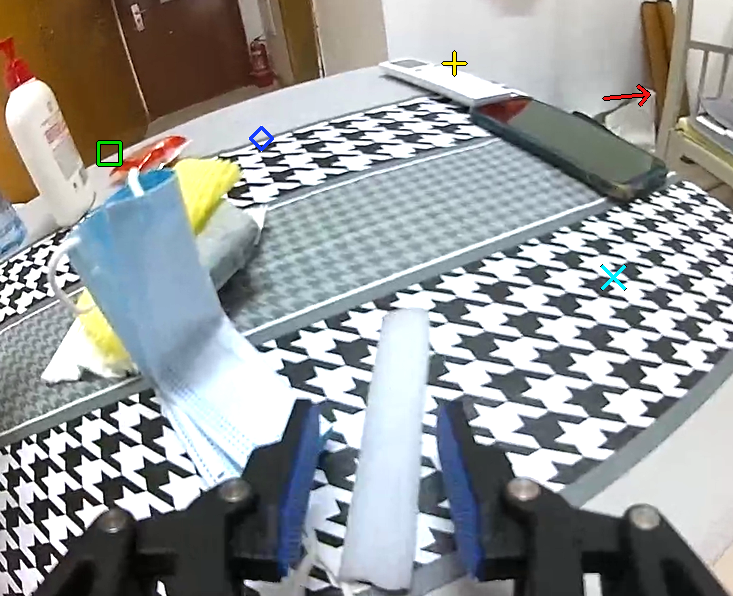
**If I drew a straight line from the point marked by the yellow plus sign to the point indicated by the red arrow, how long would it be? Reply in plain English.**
A string stretched from the point marked by the yellow plus sign to the point indicated by the red arrow would measure 1.076 m.

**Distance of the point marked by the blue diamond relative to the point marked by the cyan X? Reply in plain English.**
The actual distance between the point marked by the cyan X and the point marked by the blue diamond is close to 0.323 m.

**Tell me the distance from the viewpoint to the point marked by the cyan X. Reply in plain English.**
The distance from the camera to the point marked by the cyan X is 0.188 m.

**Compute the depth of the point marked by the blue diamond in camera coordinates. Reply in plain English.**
Seen from the camera, the point marked by the blue diamond lies at a depth of 0.368 m.

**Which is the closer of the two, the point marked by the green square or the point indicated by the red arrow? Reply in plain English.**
In the comparison between the point marked by the green square and the point indicated by the red arrow, the closer to the camera is the point indicated by the red arrow.

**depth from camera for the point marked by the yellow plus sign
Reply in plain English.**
Measured from the camera, the point marked by the yellow plus sign is 1.272 m away.

